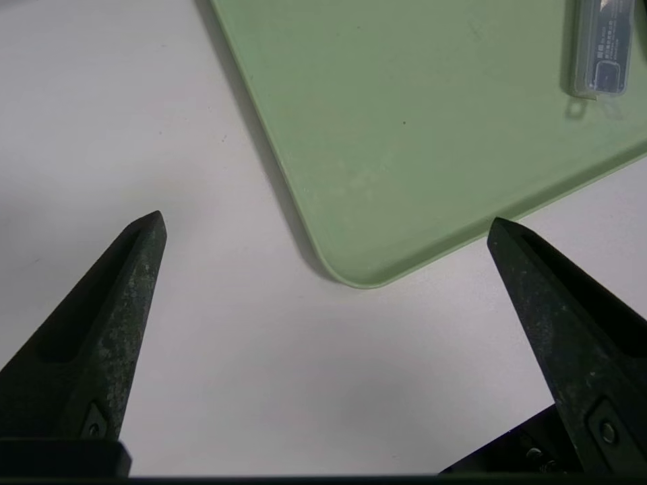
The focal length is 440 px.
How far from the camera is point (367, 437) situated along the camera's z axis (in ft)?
0.93

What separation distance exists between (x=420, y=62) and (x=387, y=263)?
13.1 centimetres

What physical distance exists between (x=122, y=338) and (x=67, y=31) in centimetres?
21.9

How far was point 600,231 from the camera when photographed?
1.077 feet

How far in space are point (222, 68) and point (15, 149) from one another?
122 mm

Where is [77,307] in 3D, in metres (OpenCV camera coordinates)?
(-0.049, 0.013, 0.082)

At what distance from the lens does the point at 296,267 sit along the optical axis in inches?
10.50

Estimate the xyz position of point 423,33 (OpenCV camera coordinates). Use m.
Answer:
(0.064, -0.134, 0.284)

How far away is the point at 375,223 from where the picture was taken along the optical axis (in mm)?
278

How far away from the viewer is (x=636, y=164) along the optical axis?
33.5 cm

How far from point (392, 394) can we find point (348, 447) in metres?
0.04

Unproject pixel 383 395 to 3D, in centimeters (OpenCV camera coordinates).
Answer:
(3.8, 9.9, 28.5)

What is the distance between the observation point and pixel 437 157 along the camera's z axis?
0.29 m

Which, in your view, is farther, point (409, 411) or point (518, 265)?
point (409, 411)

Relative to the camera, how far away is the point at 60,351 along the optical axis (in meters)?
0.07

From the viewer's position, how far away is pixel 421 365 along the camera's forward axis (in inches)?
11.48

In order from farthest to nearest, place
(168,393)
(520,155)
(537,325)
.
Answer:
(520,155), (168,393), (537,325)

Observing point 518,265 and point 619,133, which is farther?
point 619,133

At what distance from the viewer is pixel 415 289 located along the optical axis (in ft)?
0.95

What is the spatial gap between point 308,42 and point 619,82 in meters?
0.21

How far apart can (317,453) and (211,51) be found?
0.833ft

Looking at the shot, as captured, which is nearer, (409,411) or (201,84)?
(201,84)

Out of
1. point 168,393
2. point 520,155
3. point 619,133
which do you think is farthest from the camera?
point 619,133
